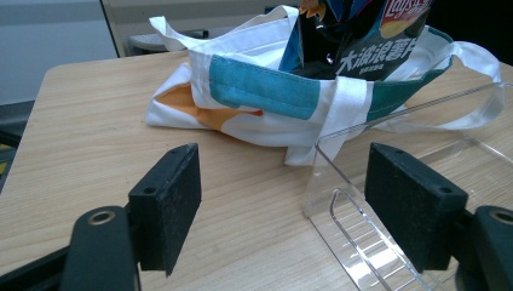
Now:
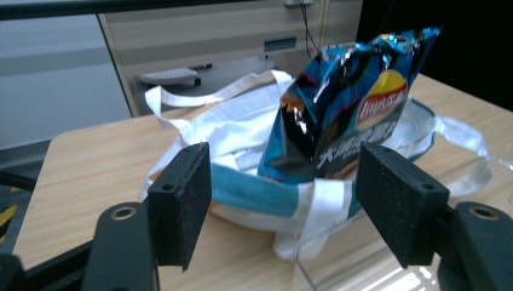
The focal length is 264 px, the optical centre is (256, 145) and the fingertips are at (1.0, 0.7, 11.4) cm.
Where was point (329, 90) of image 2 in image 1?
out of view
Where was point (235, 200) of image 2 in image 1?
[251, 99]
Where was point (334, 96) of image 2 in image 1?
out of view
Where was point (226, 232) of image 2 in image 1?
[236, 152]
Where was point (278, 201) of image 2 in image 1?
[298, 98]
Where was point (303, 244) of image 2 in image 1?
[322, 137]
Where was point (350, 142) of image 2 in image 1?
[370, 53]
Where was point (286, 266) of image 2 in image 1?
[297, 182]
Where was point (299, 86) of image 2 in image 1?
out of view
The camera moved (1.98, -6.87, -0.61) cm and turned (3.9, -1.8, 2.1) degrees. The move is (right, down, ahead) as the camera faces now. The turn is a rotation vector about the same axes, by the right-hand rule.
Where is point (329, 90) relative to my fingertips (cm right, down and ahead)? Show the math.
Match in image 1: out of view, so can't triangulate
Depth ≈ 20.3 cm
Right of the camera = (x − centre x) × depth ÷ focal length = (329 − 256) × 20.3 ÷ 264 = 5.6 cm
Down from the camera = (y − centre y) × depth ÷ focal length = (90 − 145) × 20.3 ÷ 264 = -4.2 cm
From the fingertips = (right, down, depth) − fingertips = (5.6, -4.2, 20.3) − (1.0, 0.7, 11.4) = (4.6, -4.9, 8.9) cm
Would the fingertips close on that exact spot? no
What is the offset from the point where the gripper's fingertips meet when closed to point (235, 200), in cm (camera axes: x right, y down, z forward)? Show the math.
Match in image 1: (251, 99)
Lens distortion: small
Without the rotation = (251, 99) rotated by (-3.9, 1.8, -2.1) degrees = (258, 117)
Parallax in y = 117 − 200 = -83 px
Pixels from centre = 117 − 145 = -28 px
Depth = (focal length × move down − pixels from centre × move ahead) ÷ parallax = (264 × (-6.87) − (-28) × (-0.61)) ÷ (-83) = (-1813.68 − 17.08) ÷ (-83) = -1830.76 ÷ (-83) = 22.1 cm
Right of the camera = (x − centre x) × depth ÷ focal length = (235 − 256) × 22.1 ÷ 264 = -1.8 cm
Down from the camera = (y − centre y) × depth ÷ focal length = (200 − 145) × 22.1 ÷ 264 = 4.6 cm
From the fingertips = (right, down, depth) − fingertips = (-1.8, 4.6, 22.1) − (1.0, 0.7, 11.4) = (-2.8, 3.9, 10.7) cm
Would the fingertips close on that exact spot? no
